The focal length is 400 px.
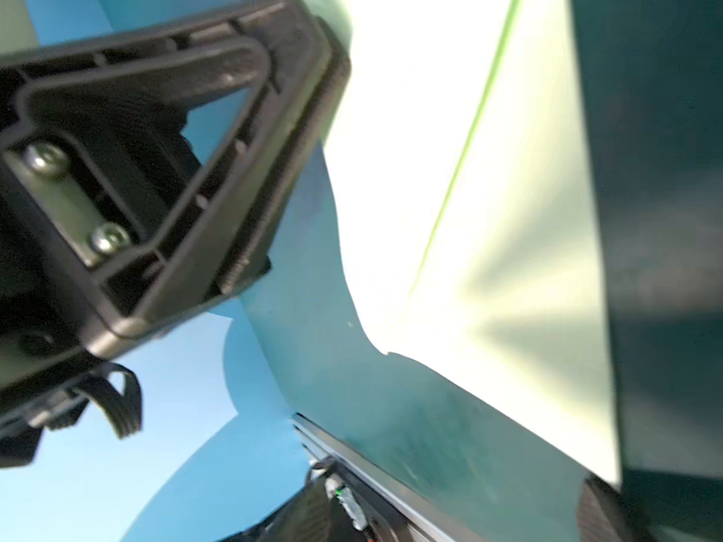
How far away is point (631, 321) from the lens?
0.061m

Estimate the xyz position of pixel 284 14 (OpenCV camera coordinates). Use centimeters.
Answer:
(-1.7, -5.6, 10.0)

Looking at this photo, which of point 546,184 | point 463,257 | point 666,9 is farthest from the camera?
point 463,257

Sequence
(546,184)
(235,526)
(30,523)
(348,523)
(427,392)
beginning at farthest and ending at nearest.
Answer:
(235,526), (30,523), (348,523), (427,392), (546,184)

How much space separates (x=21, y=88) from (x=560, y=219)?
121 mm

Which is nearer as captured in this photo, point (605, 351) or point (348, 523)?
point (605, 351)

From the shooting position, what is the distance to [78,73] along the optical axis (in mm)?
108

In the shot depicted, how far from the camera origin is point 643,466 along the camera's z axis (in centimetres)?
6.9

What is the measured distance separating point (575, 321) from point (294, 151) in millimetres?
78

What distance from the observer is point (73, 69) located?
11.2 cm

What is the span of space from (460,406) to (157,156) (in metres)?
0.112

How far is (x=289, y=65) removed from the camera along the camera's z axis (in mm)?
101

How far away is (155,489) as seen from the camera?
0.576 meters

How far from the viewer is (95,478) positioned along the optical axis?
55.5 centimetres

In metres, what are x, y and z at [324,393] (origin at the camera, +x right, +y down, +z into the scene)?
(-0.025, 0.089, 0.326)

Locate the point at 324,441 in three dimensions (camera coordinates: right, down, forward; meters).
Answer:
(-0.030, 0.151, 0.394)

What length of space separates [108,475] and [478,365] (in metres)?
0.590

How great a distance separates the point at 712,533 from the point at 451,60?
0.096 meters

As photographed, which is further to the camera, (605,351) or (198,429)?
(198,429)

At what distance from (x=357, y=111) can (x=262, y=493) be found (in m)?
0.624

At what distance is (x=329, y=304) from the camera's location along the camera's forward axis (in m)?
0.216

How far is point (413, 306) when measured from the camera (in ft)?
0.435

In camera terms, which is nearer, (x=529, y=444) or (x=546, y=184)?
(x=546, y=184)
